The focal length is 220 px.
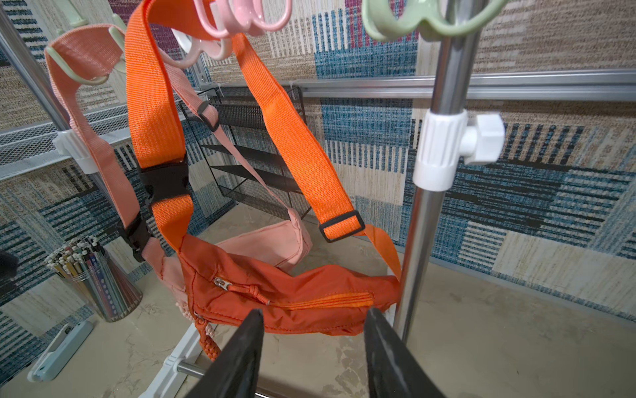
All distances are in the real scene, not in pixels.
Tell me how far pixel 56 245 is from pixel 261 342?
29.15 inches

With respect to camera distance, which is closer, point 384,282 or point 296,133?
point 296,133

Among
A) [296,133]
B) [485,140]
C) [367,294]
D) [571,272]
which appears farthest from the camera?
[571,272]

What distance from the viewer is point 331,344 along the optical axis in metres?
0.43

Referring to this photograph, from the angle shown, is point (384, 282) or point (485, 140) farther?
point (384, 282)

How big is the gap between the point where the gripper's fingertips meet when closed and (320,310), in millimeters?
204

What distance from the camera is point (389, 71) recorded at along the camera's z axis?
1.424ft

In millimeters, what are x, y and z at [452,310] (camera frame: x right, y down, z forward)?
(282, 214, 453)

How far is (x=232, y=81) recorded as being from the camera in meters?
0.66

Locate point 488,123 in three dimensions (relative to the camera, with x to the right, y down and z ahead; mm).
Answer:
(111, -43, 142)

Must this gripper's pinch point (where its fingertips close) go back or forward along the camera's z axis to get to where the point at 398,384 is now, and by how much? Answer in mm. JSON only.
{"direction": "back", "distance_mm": 33}

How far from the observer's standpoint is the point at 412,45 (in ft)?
1.29

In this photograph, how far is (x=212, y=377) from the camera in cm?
6.1

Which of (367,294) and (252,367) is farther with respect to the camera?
(367,294)

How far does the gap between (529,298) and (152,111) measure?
67.7 centimetres

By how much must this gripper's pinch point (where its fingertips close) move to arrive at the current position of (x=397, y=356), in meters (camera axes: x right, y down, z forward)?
(0.025, -0.005, -0.027)

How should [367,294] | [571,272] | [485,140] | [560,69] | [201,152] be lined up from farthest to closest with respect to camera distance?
[201,152] → [571,272] → [560,69] → [367,294] → [485,140]

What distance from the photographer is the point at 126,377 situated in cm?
43.3

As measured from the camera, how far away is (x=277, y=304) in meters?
0.29

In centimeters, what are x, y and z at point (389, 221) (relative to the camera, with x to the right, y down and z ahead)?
(20.8, 6.2, 61.5)

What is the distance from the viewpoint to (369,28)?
0.12m

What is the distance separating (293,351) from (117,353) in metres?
0.38

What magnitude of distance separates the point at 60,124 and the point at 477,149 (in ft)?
1.35

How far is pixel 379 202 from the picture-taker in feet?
1.99

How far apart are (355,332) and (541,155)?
0.41 meters

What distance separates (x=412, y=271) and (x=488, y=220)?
1.230 feet

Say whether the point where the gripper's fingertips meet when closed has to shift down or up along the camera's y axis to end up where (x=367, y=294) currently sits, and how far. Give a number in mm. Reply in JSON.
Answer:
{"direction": "down", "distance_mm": 66}
